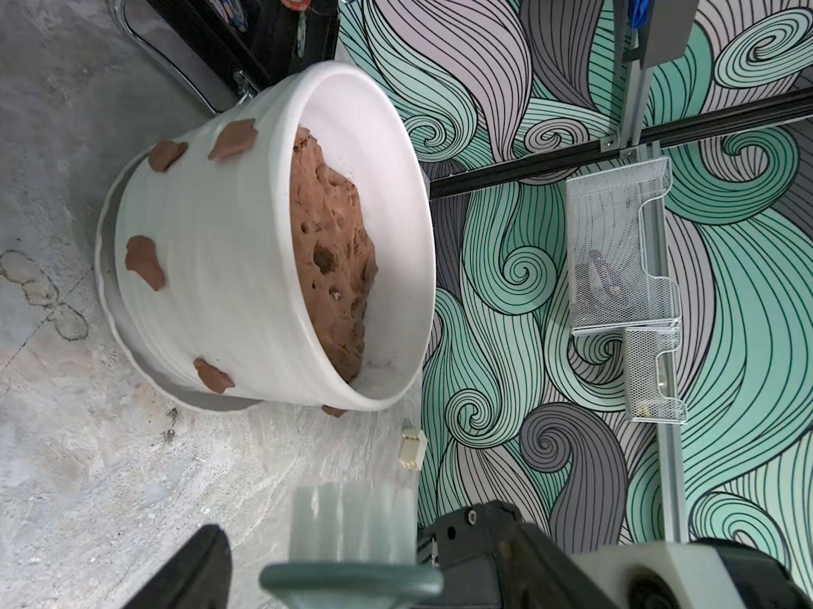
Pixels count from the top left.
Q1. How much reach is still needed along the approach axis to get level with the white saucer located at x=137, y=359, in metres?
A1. About 0.159m

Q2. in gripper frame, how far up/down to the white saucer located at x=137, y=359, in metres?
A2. Down by 0.045m

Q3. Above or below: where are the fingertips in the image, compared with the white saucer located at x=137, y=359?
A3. Below

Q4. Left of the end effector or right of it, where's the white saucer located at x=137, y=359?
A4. Left

